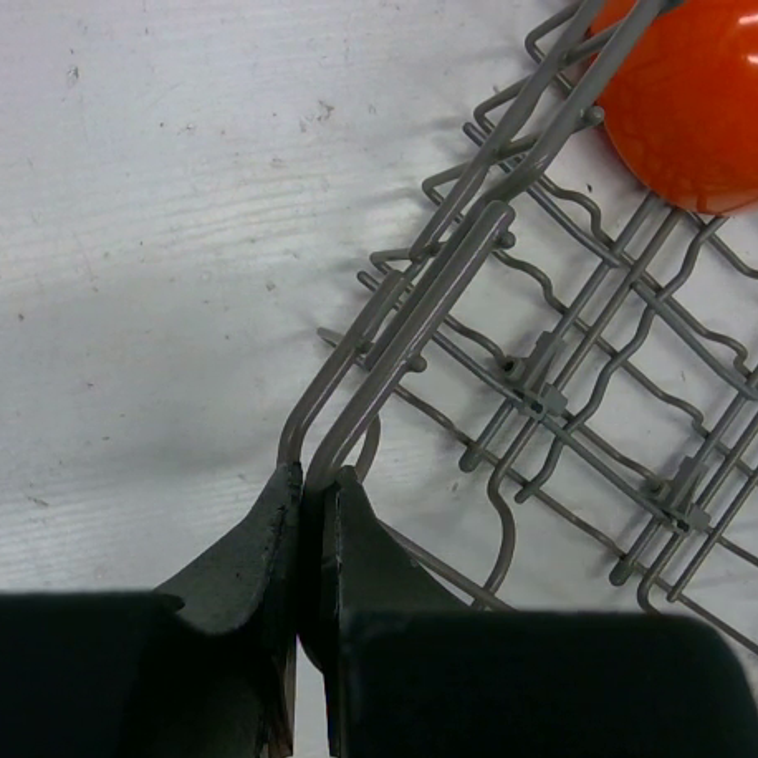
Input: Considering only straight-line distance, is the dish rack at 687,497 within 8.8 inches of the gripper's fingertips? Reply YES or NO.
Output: YES
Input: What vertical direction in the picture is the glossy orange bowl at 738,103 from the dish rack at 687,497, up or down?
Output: up
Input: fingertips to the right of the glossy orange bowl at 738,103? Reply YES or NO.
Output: NO
